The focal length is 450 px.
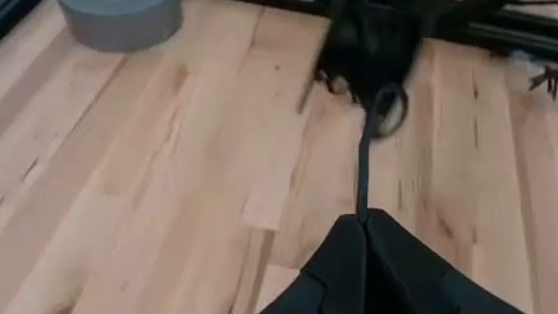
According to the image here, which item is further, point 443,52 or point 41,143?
point 443,52

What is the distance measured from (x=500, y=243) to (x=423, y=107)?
0.172 metres

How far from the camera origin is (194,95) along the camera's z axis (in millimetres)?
489

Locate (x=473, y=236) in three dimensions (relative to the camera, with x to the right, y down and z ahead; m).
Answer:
(0.177, 0.072, 0.395)

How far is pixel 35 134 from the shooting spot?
449mm

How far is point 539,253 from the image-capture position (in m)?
0.385

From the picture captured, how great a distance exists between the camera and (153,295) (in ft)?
1.169

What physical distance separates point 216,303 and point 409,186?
0.207 metres

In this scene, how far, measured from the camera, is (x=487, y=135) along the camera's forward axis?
471 mm

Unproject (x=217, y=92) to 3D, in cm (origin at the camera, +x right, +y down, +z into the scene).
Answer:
(-6.5, -7.0, 49.2)

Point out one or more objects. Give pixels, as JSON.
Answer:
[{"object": "wire", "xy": [365, 186]}]

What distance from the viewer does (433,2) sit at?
580 millimetres

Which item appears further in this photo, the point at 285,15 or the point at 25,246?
the point at 285,15

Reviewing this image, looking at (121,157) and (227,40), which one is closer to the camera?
(121,157)

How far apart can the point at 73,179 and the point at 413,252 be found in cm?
39.7

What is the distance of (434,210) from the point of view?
41.0 cm

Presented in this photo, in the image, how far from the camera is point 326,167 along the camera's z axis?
43.7 centimetres

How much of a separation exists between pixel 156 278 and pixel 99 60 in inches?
10.75
